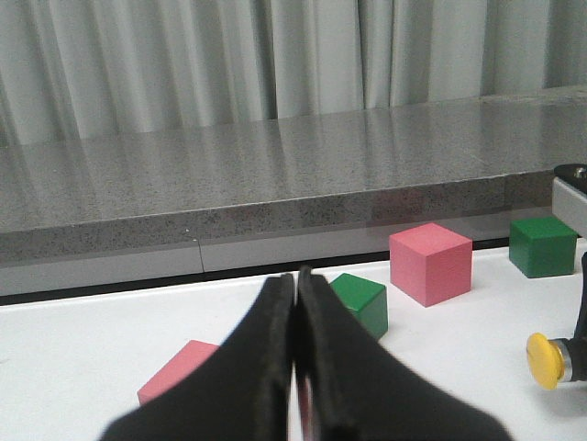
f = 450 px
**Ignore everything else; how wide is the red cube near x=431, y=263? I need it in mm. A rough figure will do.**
83 millimetres

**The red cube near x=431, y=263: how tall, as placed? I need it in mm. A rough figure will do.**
59 millimetres

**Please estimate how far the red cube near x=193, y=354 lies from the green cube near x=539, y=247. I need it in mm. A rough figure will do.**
370 millimetres

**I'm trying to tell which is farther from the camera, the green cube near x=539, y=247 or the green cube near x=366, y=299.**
The green cube near x=539, y=247

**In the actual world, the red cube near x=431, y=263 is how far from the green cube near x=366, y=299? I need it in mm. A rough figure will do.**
92 millimetres

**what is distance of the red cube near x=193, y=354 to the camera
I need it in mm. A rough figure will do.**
338 millimetres

